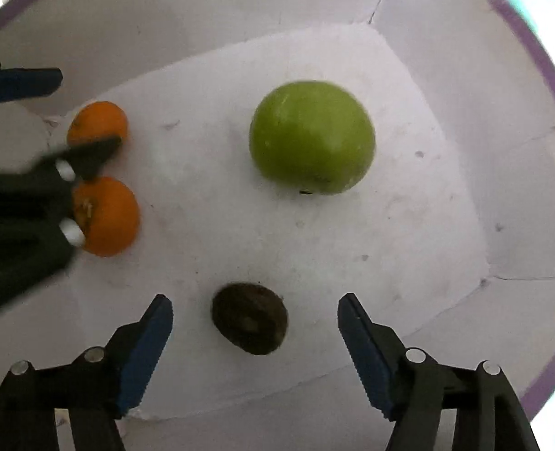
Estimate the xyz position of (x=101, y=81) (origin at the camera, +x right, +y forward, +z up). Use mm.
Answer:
(-132, 163, 112)

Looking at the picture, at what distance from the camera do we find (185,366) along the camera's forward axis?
165mm

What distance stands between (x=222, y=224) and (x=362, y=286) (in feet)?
0.33

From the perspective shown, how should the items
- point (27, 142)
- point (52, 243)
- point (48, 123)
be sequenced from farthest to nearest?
point (48, 123), point (27, 142), point (52, 243)

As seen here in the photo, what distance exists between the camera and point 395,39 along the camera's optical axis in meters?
0.19

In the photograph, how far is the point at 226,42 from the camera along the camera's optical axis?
0.612 ft

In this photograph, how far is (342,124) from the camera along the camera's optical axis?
13.7 centimetres

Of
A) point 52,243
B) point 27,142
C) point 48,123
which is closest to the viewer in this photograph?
point 52,243

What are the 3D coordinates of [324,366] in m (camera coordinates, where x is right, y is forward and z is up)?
(0.033, 0.172, -0.095)

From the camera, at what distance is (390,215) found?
0.618 feet

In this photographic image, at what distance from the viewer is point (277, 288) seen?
0.18 meters

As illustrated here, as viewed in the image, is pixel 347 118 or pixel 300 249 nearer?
pixel 347 118

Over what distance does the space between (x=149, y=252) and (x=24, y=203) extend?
116mm

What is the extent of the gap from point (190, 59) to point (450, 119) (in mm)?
213

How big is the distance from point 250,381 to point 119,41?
24.9 cm

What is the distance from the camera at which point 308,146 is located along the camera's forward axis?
13.8cm

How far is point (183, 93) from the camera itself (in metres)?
0.19

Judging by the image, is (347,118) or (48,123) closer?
(347,118)

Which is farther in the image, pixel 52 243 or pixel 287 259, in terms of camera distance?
pixel 287 259

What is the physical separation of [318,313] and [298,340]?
22 millimetres

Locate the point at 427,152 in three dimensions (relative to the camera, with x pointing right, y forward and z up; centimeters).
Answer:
(12.1, 19.7, 5.8)

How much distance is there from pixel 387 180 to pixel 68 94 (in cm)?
25.1

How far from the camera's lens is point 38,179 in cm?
6.6
